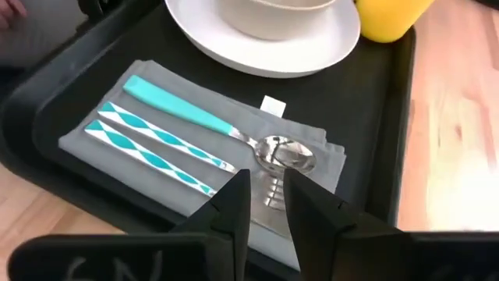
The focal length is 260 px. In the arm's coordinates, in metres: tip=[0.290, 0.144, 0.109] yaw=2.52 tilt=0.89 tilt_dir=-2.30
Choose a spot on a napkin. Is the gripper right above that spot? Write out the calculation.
Napkin: at (93, 144)
Where the gripper would land: (243, 234)
Error right in the picture ≈ -0.132 m
Error up in the picture ≈ 0.067 m
Picture right, in the arm's axes = (cos(yaw), sin(yaw)) = (cos(2.52), sin(2.52)) = (-0.813, 0.582)
Picture up, in the arm's axes = (-sin(yaw), cos(yaw)) = (-0.582, -0.813)
Move = error right × picture right + error up × picture up = -0.132 × (-0.813, 0.582) + 0.067 × (-0.582, -0.813) = (0.068, -0.131) m
Goal = tip + move = (0.290, 0.144) + (0.068, -0.131) = (0.358, 0.013) m
Distance to move = √(0.068² + (-0.131)²) = 0.148 m
Lined up (within 0.02 m)? 0.148 ≥ 0.02, so no
